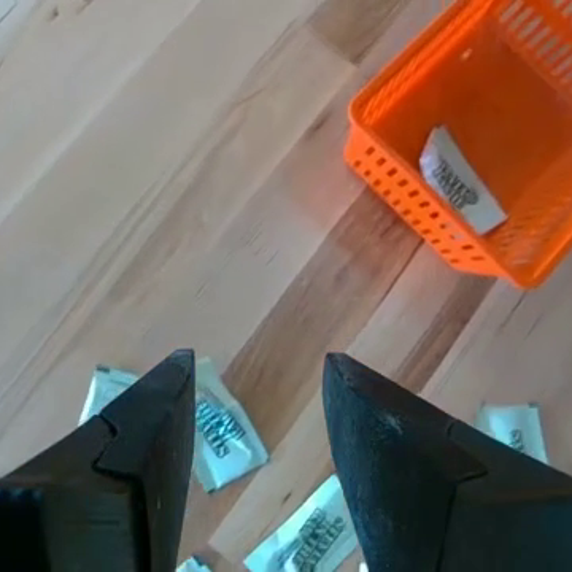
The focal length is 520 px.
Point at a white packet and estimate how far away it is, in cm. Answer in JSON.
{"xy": [447, 172], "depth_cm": 27.4}
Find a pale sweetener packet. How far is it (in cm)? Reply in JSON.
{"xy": [507, 421], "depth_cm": 26.9}
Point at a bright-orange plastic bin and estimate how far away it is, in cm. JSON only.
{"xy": [560, 81], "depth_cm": 28.9}
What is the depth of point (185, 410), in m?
0.09
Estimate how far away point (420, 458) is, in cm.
6.5
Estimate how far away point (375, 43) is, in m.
0.29
